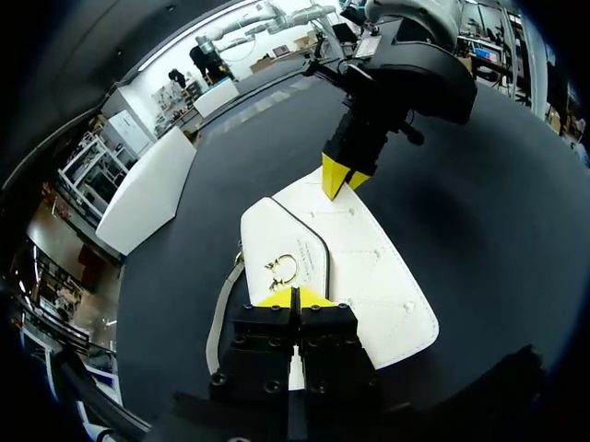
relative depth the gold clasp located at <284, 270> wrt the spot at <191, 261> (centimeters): -15.3
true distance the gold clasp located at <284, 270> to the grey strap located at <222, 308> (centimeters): 13.6
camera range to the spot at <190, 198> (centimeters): 45.7
